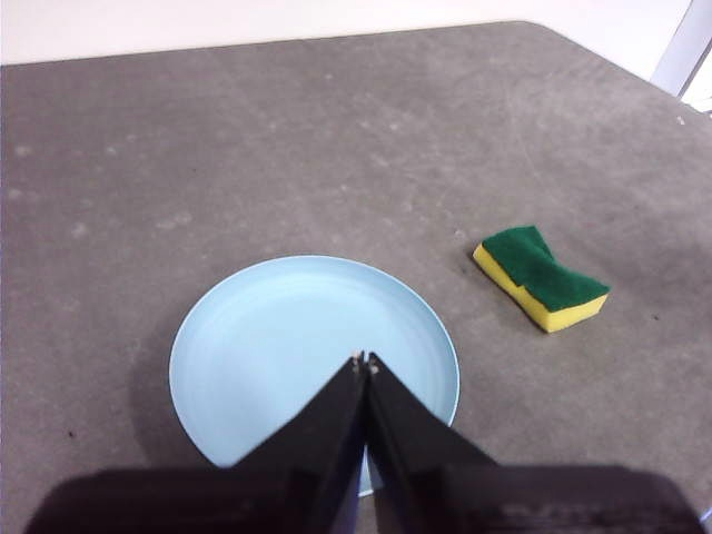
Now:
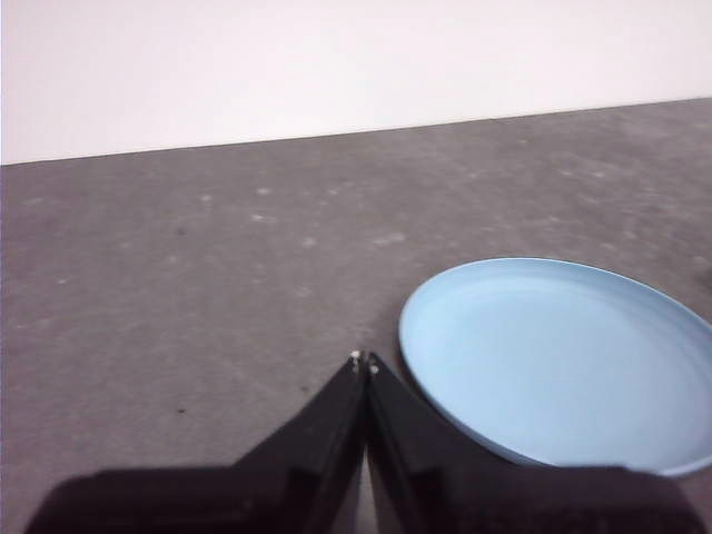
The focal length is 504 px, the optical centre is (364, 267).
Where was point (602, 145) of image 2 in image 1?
[403, 84]
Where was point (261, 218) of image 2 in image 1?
[20, 195]
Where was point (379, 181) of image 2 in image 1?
[168, 134]
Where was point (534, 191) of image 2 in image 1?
[331, 150]
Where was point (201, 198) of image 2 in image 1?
out of view
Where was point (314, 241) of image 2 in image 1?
[85, 229]
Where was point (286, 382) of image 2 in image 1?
[50, 428]
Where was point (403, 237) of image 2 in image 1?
[190, 218]
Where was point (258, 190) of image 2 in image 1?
[16, 149]
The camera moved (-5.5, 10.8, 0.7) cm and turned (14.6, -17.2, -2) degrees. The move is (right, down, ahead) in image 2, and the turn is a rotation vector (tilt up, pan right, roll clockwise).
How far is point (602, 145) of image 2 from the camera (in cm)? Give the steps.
Same point in image 1: (403, 84)
Lens distortion: small
Without the rotation = (403, 84) rotated by (-14.6, 17.2, 2) degrees = (562, 217)
Shift in y = 217 − 145 = 72 px
Pixels from centre = 217 − 267 = -50 px
Depth = (focal length × move down − pixels from centre × move ahead) ÷ shift = (504 × 10.8 − (-50) × 0.7) ÷ 72 = (5443.2 − (-35)) ÷ 72 = 5478.2 ÷ 72 = 76.1 cm
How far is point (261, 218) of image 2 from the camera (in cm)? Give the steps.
Same point in image 1: (20, 195)
Lens distortion: small
Without the rotation = (20, 195) rotated by (-14.6, 17.2, 2) degrees = (211, 318)
Shift in y = 318 − 218 = 100 px
Pixels from centre = 318 − 267 = 51 px
Depth = (focal length × move down − pixels from centre × move ahead) ÷ shift = (504 × 10.8 − 51 × 0.7) ÷ 100 = (5443.2 − 35.7) ÷ 100 = 5407.5 ÷ 100 = 54.1 cm
